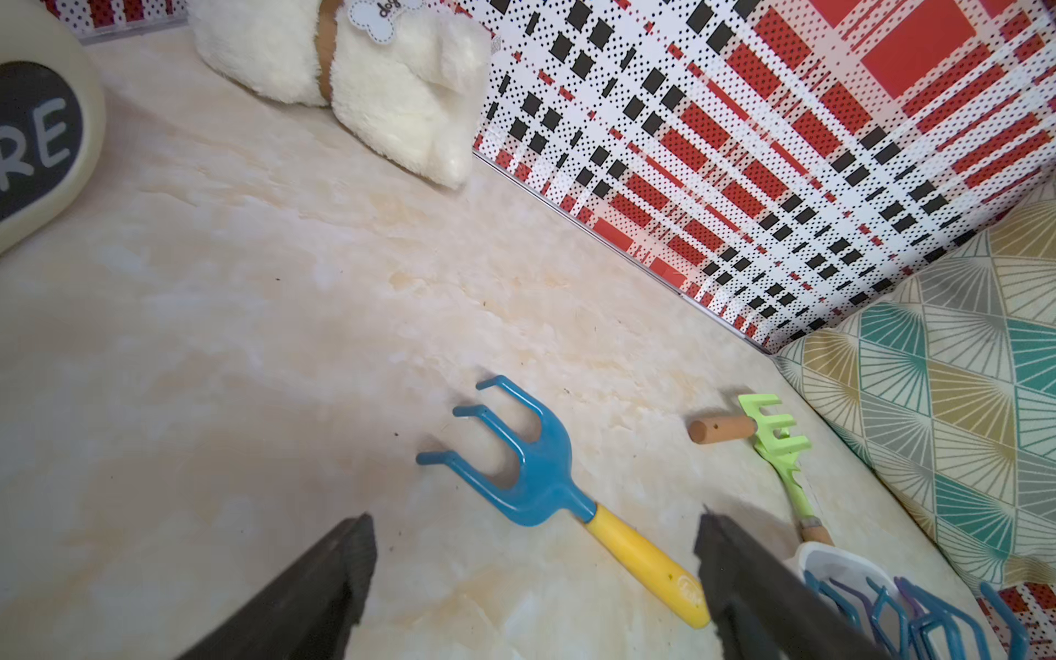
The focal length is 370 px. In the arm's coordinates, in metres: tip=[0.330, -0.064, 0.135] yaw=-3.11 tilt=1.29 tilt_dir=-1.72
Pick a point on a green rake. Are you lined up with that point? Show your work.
Green rake: pixel (770, 440)
Spot straight below the gripper: (390, 614)
Error right in the picture ≈ 0.371 m
Error up in the picture ≈ 0.170 m
Picture right, in the arm's axes = (cos(yaw), sin(yaw)) = (cos(-3.11), sin(-3.11)) = (-1.000, -0.032)
Picture up, in the arm's axes = (-sin(yaw), cos(yaw)) = (0.032, -1.000)
Move = error right × picture right + error up × picture up = 0.371 × (-1.000, -0.032) + 0.170 × (0.032, -1.000) = (-0.366, -0.182) m
New position = tip + move = (0.330, -0.064) + (-0.366, -0.182) = (-0.036, -0.246) m
Distance to move = √((-0.366)² + (-0.182)²) = 0.409 m
Lined up (within 0.02 m)? 0.409 ≥ 0.02, so no
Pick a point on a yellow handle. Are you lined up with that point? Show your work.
Yellow handle: pixel (647, 562)
Spot straight below the gripper: (390, 614)
Error right in the picture ≈ 0.151 m
Error up in the picture ≈ 0.033 m
Picture right, in the arm's axes = (cos(yaw), sin(yaw)) = (cos(-3.11), sin(-3.11)) = (-1.000, -0.032)
Picture up, in the arm's axes = (-sin(yaw), cos(yaw)) = (0.032, -1.000)
Move = error right × picture right + error up × picture up = 0.151 × (-1.000, -0.032) + 0.033 × (0.032, -1.000) = (-0.150, -0.038) m
New position = tip + move = (0.330, -0.064) + (-0.150, -0.038) = (0.180, -0.102) m
Distance to move = √((-0.150)² + (-0.038)²) = 0.155 m
Lined up (within 0.02 m)? 0.155 ≥ 0.02, so no
